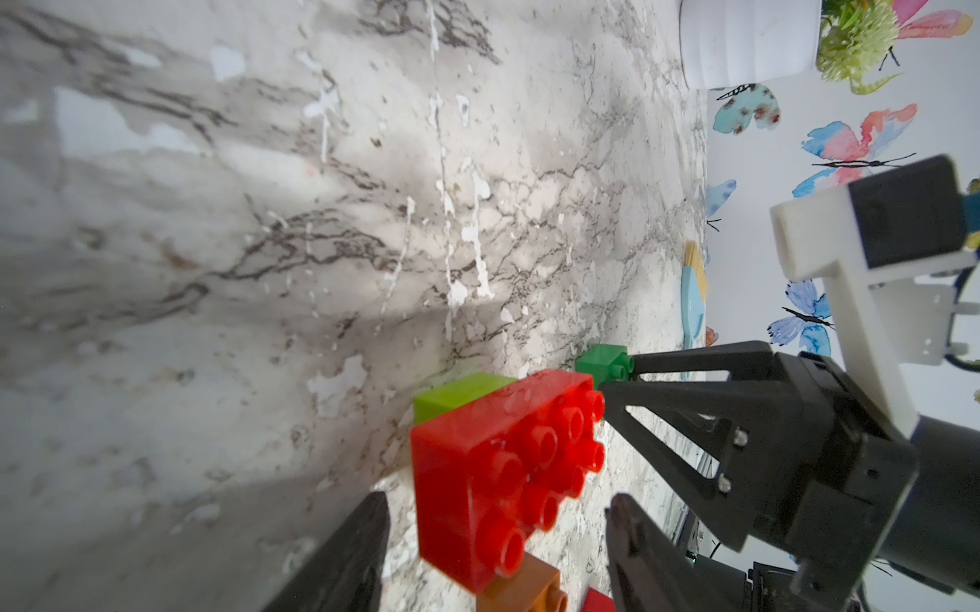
how much further forward from the gripper tips to the lime green brick at <450, 396>
About 1.8 cm.
In the image, to point at the lime green brick at <450, 396>, up or down for the end effector?
Up.
Looking at this frame, should the TCP go left to align with the lime green brick at <450, 396>? Yes or no?
Yes.
